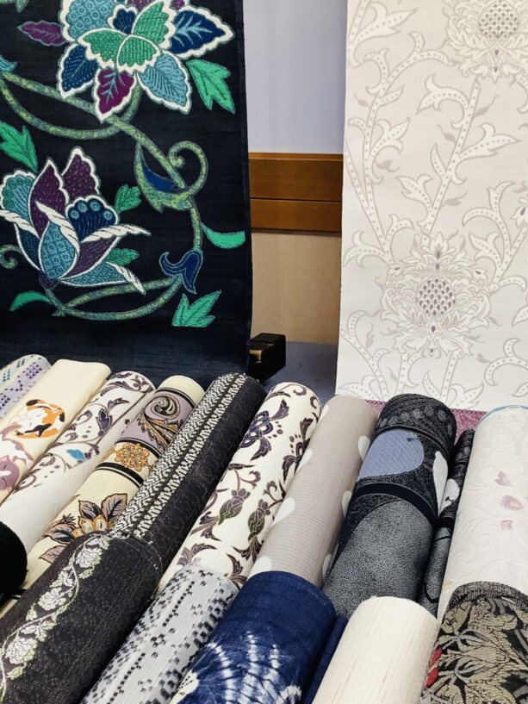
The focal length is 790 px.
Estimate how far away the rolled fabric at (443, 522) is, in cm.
64.9
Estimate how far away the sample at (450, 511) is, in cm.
64.9
